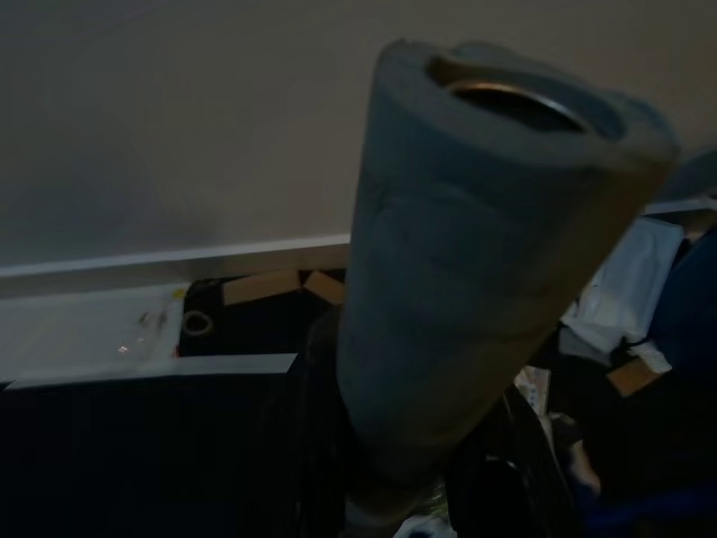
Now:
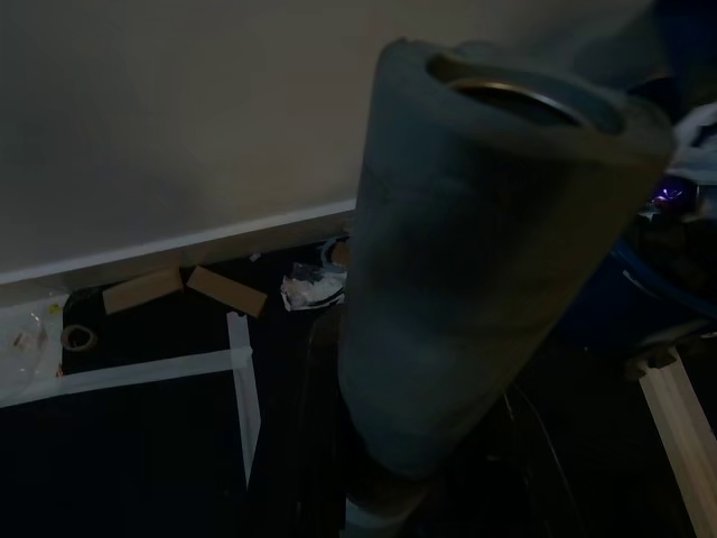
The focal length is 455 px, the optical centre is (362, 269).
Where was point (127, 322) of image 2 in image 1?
[242, 314]
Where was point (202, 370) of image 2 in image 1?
hidden
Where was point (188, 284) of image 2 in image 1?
[305, 285]
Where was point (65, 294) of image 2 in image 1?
[188, 282]
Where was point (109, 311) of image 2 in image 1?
[227, 302]
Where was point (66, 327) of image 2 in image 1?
[187, 312]
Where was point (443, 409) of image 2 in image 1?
on the gripper
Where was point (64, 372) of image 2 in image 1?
[179, 354]
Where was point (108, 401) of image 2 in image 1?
[217, 388]
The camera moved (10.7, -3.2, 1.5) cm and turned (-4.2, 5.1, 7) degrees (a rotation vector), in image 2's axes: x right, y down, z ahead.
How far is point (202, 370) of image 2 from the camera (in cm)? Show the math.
Match in image 1: hidden, so can't triangulate
Depth ≈ 62.9 cm
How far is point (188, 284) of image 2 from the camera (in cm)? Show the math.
Match in image 1: (305, 285)
Lens distortion: small
Corrected for the turn = (305, 285) rotated by (4.2, -5.1, -7) degrees = (264, 261)
Shift in x = 264 - 188 = 76 px
Pixels from centre = 264 - 362 = -98 px
Depth = (focal length * move right - pixels from centre * move ahead) / shift = (455 * 10.7 - (-98) * 1.5) / 76 = (4868.5 - (-147)) / 76 = 5015.5 / 76 = 66.0 cm
